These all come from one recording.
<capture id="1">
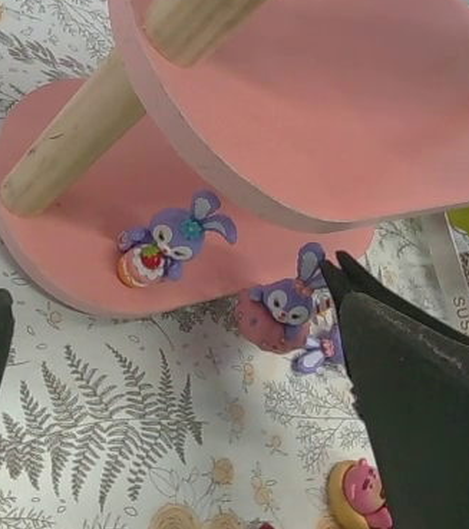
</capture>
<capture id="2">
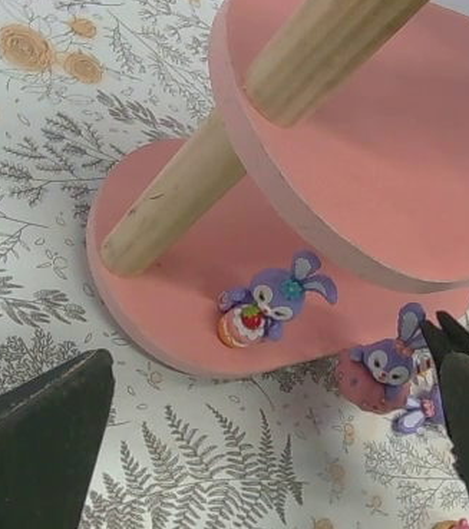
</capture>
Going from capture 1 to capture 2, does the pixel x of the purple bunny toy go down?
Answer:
no
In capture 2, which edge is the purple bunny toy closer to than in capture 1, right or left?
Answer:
right
